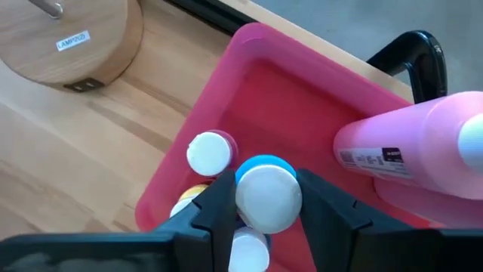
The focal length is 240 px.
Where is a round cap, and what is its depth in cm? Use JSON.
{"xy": [470, 138], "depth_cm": 10.1}
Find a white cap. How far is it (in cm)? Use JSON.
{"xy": [208, 152], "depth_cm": 15.0}
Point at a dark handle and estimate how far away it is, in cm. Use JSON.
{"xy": [413, 53], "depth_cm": 22.0}
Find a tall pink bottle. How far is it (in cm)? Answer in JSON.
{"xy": [413, 146], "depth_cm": 12.0}
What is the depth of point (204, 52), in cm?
25.9
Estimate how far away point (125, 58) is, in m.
0.25
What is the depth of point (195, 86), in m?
0.26
